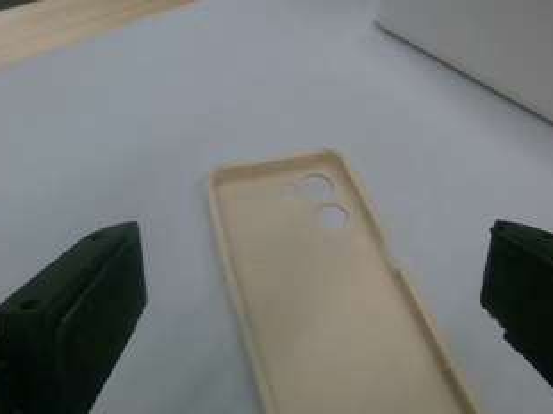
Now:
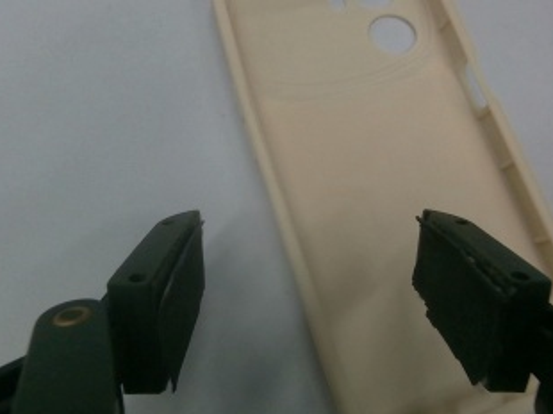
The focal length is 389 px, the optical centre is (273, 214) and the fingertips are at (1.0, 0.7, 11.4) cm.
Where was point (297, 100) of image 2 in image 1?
[264, 264]
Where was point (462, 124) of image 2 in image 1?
[383, 280]
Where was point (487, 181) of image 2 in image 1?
[406, 326]
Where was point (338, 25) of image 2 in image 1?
[294, 210]
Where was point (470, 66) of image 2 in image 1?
[385, 240]
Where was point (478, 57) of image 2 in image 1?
[391, 234]
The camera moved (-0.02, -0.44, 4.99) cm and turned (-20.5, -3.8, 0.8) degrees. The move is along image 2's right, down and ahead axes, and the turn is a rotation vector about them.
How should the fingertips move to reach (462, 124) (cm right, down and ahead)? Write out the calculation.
Same point in image 1: (383, 280)
Lens distortion: small
Without the rotation = (383, 280) rotated by (20.5, 3.8, -0.8) degrees = (412, 137)
Disparity in x = 412 - 462 = -50 px
Pixels from centre = 412 - 273 = 139 px
Depth = (focal length * move right - pixels from centre * move ahead) / disparity = (389 * (-0.02) - 139 * 4.99) / (-50) = (-7.78 - 693.61) / (-50) = -701.39 / (-50) = 14.0 cm
Right of the camera = (x - centre x) * depth / focal length = (462 - 273) * 14.0 / 389 = 6.8 cm
Down from the camera = (y - centre y) * depth / focal length = (124 - 214) * 14.0 / 389 = -3.2 cm
Offset = (right, down, depth) - fingertips = (6.8, -3.2, 14.0) - (1.0, 0.7, 11.4) = (5.8, -3.9, 2.6) cm
Between the fingers? no
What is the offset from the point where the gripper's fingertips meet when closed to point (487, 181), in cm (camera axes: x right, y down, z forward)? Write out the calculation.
Same point in image 1: (406, 326)
Lens distortion: small
Without the rotation = (406, 326) rotated by (20.5, 3.8, -0.8) degrees = (431, 183)
Disparity in x = 431 - 487 = -56 px
Pixels from centre = 431 - 273 = 158 px
Depth = (focal length * move right - pixels from centre * move ahead) / disparity = (389 * (-0.02) - 158 * 4.99) / (-56) = (-7.78 - 788.42) / (-56) = -796.2 / (-56) = 14.2 cm
Right of the camera = (x - centre x) * depth / focal length = (487 - 273) * 14.2 / 389 = 7.8 cm
Down from the camera = (y - centre y) * depth / focal length = (181 - 214) * 14.2 / 389 = -1.2 cm
Offset = (right, down, depth) - fingertips = (7.8, -1.2, 14.2) - (1.0, 0.7, 11.4) = (6.8, -1.9, 2.8) cm
Between the fingers? no
